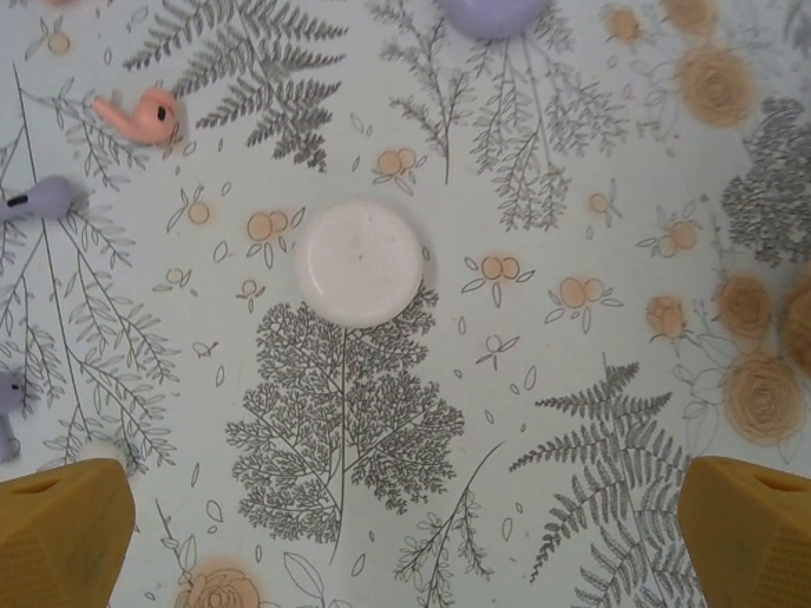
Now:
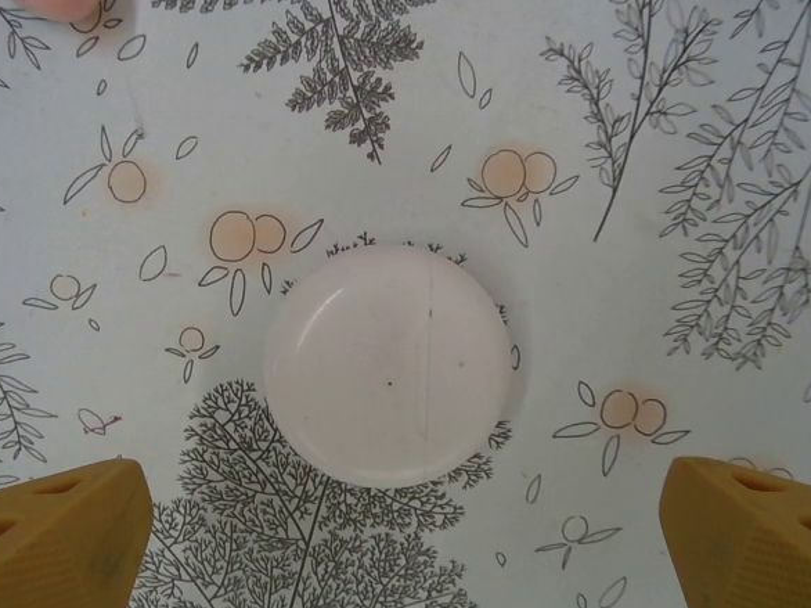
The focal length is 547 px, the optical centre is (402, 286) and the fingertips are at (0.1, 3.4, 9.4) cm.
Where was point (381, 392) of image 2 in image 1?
[357, 265]
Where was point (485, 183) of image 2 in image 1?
[381, 169]
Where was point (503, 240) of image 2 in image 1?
[399, 195]
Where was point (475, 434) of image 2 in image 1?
[410, 274]
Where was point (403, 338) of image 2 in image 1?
[360, 233]
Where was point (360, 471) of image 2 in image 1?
[360, 314]
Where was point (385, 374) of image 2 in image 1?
[356, 253]
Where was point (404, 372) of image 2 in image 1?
[365, 249]
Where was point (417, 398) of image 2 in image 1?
[376, 263]
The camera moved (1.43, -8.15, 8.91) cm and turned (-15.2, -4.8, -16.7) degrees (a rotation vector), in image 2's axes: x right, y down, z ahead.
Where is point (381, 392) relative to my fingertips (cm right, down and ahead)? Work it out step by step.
In image 1: (357, 265)
Lens distortion: small
With the camera's turn undone = (357, 265) rotated by (15.2, 4.8, 16.7) degrees = (432, 111)
Parallax in y = 111 − 392 = -281 px
Pixels from centre = 111 − 286 = -175 px
Depth = (focal length × move down − pixels from centre × move ahead) / parallax = (547 × (-8.15) − (-175) × 8.91) / (-281) = (-4458.05 − (-1559.25)) / (-281) = -2898.8 / (-281) = 10.3 cm
Right of the camera = (x − centre x) × depth / focal length = (381 − 402) × 10.3 / 547 = -0.4 cm
Down from the camera = (y − centre y) × depth / focal length = (392 − 286) × 10.3 / 547 = 2.0 cm
From the fingertips = (right, down, depth) − fingertips = (-0.4, 2.0, 10.3) − (0.1, 3.4, 9.4) = (-0.5, -1.4, 0.9) cm
Between the fingers? maybe
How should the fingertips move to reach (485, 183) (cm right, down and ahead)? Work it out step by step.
In image 1: (381, 169)
Lens distortion: small
With the camera's turn undone = (381, 169) rotated by (15.2, 4.8, 16.7) degrees = (487, 11)
Parallax in y = 11 − 183 = -172 px
Pixels from centre = 11 − 286 = -275 px
Depth = (focal length × move down − pixels from centre × move ahead) / parallax = (547 × (-8.15) − (-275) × 8.91) / (-172) = (-4458.05 − (-2450.25)) / (-172) = -2007.8 / (-172) = 11.7 cm
Right of the camera = (x − centre x) × depth / focal length = (485 − 402) × 11.7 / 547 = 1.8 cm
Down from the camera = (y − centre y) × depth / focal length = (183 − 286) × 11.7 / 547 = -2.2 cm
From the fingertips = (right, down, depth) − fingertips = (1.8, -2.2, 11.7) − (0.1, 3.4, 9.4) = (1.7, -5.6, 2.3) cm
Between the fingers? no
